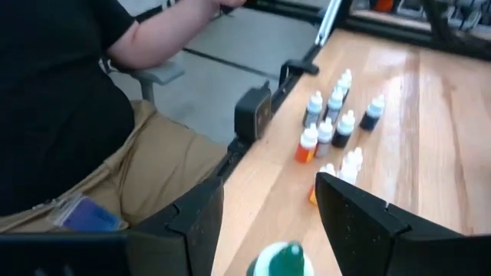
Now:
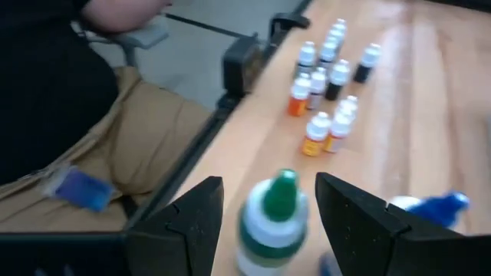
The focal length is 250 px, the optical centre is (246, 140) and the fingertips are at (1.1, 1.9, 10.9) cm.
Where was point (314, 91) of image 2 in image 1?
[322, 141]
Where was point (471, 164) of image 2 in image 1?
[482, 219]
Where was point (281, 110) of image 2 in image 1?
[290, 157]
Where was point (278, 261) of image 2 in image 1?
out of view
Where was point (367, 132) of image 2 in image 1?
[374, 182]
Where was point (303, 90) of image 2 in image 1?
[311, 139]
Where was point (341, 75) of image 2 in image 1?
[347, 126]
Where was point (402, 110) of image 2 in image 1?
[409, 159]
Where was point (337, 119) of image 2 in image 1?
[343, 170]
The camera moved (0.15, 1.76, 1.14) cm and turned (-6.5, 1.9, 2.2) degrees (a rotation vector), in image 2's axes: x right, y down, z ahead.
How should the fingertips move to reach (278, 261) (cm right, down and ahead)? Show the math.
Match in image 1: out of view, so can't triangulate
Estimated depth ≈ 11.6 cm
Right of the camera = (x - centre x) × depth / focal length = (278 - 246) × 11.6 / 250 = 1.5 cm
Down from the camera = (y - centre y) × depth / focal length = (261 - 140) × 11.6 / 250 = 5.6 cm
From the fingertips = (right, down, depth) - fingertips = (1.5, 5.6, 11.6) - (1.1, 1.9, 10.9) = (0.4, 3.7, 0.7) cm
Would closing now pinch that exact spot? no
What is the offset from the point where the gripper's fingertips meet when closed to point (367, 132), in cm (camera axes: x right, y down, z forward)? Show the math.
Match in image 1: (374, 182)
Lens distortion: small, but the point shifts too little to triangulate reliably
Estimated depth ≈ 26.6 cm
Right of the camera = (x - centre x) × depth / focal length = (367 - 246) × 26.6 / 250 = 12.9 cm
Down from the camera = (y - centre y) × depth / focal length = (132 - 140) × 26.6 / 250 = -0.9 cm
From the fingertips = (right, down, depth) - fingertips = (12.9, -0.9, 26.6) - (1.1, 1.9, 10.9) = (11.8, -2.8, 15.7) cm
Would closing now pinch that exact spot? no
